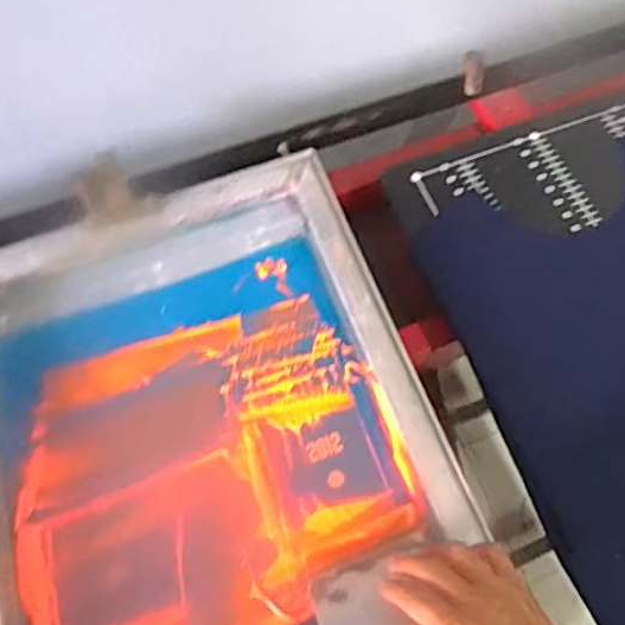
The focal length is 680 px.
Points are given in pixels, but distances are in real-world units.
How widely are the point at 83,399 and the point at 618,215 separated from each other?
1.945 feet

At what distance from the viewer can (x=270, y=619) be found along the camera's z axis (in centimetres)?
59.2

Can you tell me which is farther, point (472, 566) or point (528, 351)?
point (528, 351)

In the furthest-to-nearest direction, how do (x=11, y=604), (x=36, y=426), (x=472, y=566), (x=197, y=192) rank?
(x=197, y=192) > (x=36, y=426) > (x=11, y=604) > (x=472, y=566)

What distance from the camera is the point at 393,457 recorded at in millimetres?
633

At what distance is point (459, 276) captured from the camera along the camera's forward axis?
0.72 m

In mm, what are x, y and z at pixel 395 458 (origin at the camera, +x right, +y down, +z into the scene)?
(81, 134, 632)

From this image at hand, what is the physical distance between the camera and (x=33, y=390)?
0.72 metres

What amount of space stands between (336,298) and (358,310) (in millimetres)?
33

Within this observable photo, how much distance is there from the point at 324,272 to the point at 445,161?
210 millimetres

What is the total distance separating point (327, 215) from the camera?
740mm

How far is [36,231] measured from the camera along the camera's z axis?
79.3 centimetres

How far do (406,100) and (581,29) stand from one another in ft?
1.14

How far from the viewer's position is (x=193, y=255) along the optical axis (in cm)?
76.2

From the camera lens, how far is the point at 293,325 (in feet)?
2.34

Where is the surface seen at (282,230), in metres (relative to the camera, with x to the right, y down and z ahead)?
(-0.028, -0.093, 0.766)

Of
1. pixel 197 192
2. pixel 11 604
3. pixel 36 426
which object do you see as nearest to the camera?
pixel 11 604

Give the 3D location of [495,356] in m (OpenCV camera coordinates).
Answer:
(0.189, 0.044, 0.675)

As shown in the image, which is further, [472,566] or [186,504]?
[186,504]

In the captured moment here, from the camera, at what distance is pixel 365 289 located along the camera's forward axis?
69.2 centimetres

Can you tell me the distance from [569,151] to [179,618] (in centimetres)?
62.9

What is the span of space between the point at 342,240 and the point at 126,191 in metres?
0.24
